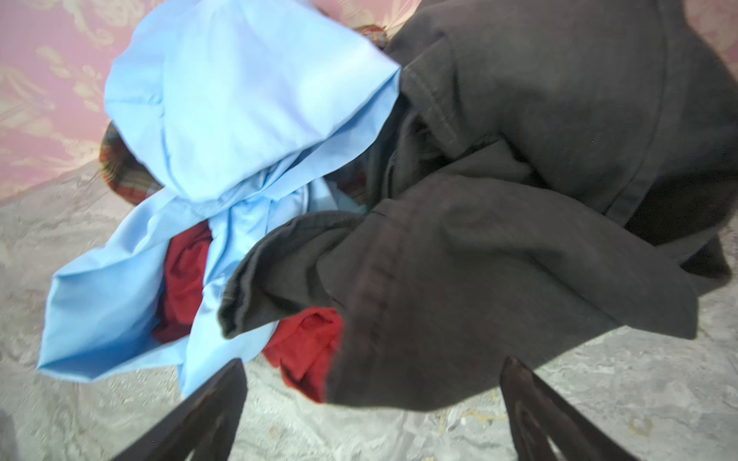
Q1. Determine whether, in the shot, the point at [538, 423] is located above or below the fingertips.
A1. below

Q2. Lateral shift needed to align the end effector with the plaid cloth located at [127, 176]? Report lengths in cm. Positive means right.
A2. -30.1

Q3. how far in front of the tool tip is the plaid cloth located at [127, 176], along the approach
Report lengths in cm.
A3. 25.6

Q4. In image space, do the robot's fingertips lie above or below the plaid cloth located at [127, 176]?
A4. below

